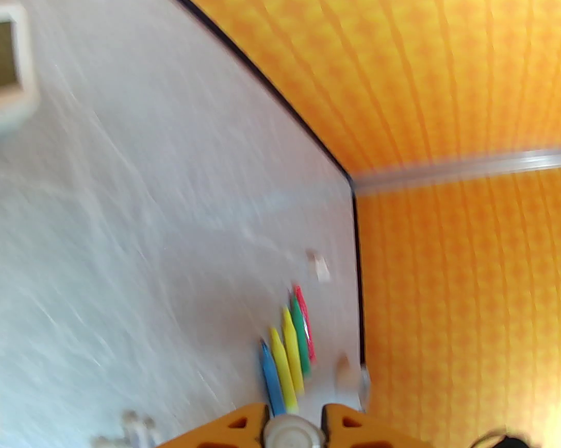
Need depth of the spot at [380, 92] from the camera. Around 22.3 inches.
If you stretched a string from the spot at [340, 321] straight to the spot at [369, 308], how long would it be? Around 8.9 inches.
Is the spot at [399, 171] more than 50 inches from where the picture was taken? No.
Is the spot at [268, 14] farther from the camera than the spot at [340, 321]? No.
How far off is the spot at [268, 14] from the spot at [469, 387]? Around 33.8 inches.
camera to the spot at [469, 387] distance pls Around 26.1 inches.
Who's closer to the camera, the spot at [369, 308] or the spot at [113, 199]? The spot at [113, 199].
